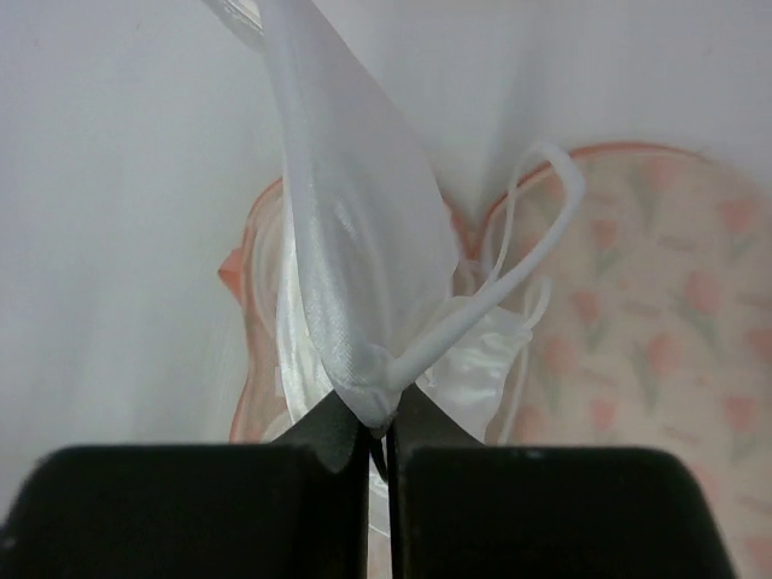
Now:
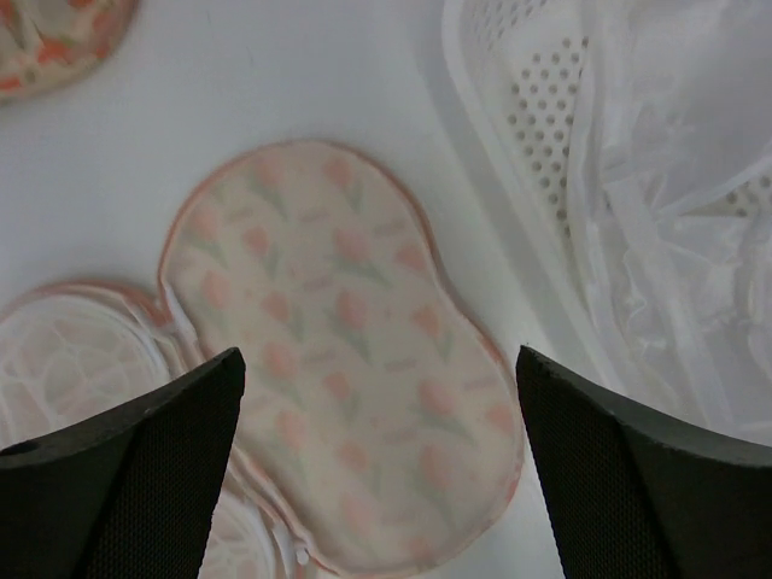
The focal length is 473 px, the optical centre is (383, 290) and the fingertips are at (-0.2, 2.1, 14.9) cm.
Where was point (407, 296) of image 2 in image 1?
[733, 378]
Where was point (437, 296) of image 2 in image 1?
[766, 397]
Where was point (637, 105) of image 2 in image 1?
out of view
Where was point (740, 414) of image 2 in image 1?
out of view
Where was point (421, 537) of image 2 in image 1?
out of view
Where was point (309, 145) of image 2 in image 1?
[720, 171]
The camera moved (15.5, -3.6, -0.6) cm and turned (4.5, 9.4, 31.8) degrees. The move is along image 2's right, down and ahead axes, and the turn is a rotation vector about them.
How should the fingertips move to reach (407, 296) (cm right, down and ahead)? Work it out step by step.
Same point in image 1: (733, 378)
Lens distortion: small
With the camera's turn undone = (733, 378) rotated by (-4.5, -9.4, -31.8) degrees = (632, 244)
Parallax in x = 632 - 407 = 225 px
Pixels from centre = 632 - 383 = 249 px
Depth = (focal length * move right - pixels from centre * move ahead) / parallax = (473 * 15.5 - 249 * (-0.6)) / 225 = (7331.5 - (-149.4)) / 225 = 7480.9 / 225 = 33.2 cm
Right of the camera = (x - centre x) * depth / focal length = (407 - 383) * 33.2 / 473 = 1.7 cm
Down from the camera = (y - centre y) * depth / focal length = (296 - 290) * 33.2 / 473 = 0.4 cm
Offset = (right, down, depth) - fingertips = (1.7, 0.4, 33.2) - (-0.2, 2.1, 14.9) = (1.9, -1.7, 18.3) cm
Between the fingers? no
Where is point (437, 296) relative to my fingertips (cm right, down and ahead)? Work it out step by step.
Same point in image 1: (766, 397)
Lens distortion: small
With the camera's turn undone = (766, 397) rotated by (-4.5, -9.4, -31.8) degrees = (664, 244)
Parallax in x = 664 - 437 = 227 px
Pixels from centre = 664 - 383 = 281 px
Depth = (focal length * move right - pixels from centre * move ahead) / parallax = (473 * 15.5 - 281 * (-0.6)) / 227 = (7331.5 - (-168.6)) / 227 = 7500.1 / 227 = 33.0 cm
Right of the camera = (x - centre x) * depth / focal length = (437 - 383) * 33.0 / 473 = 3.8 cm
Down from the camera = (y - centre y) * depth / focal length = (296 - 290) * 33.0 / 473 = 0.4 cm
Offset = (right, down, depth) - fingertips = (3.8, 0.4, 33.0) - (-0.2, 2.1, 14.9) = (4.0, -1.7, 18.1) cm
Between the fingers? no
